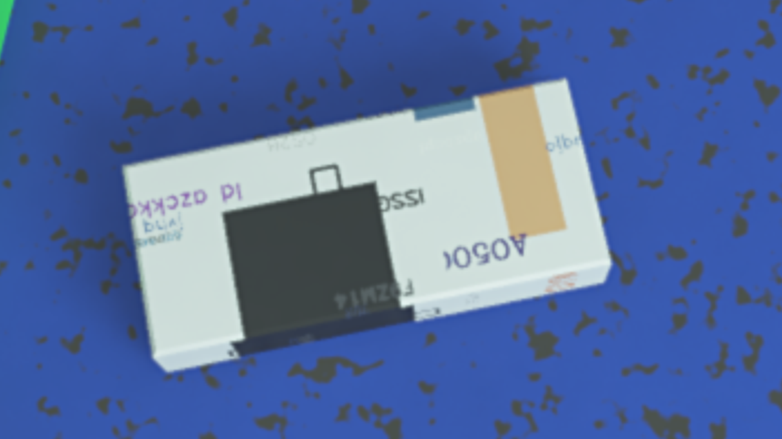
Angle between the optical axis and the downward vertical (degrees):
15
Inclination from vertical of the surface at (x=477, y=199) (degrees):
90
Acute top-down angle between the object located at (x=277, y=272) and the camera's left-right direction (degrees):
11
